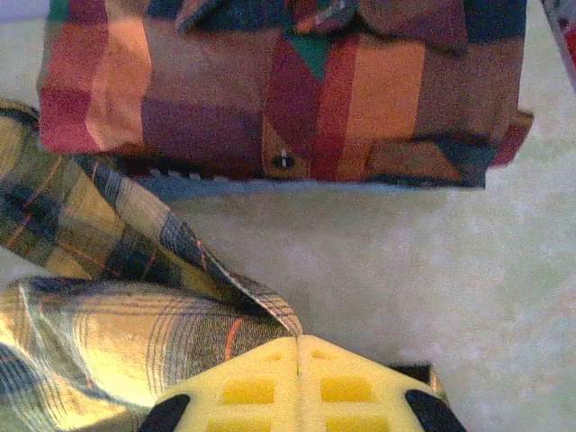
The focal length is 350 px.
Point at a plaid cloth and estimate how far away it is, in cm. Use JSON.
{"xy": [394, 92], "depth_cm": 18.3}
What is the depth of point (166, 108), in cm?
20.9
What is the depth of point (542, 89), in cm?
32.9
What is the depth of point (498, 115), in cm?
17.7
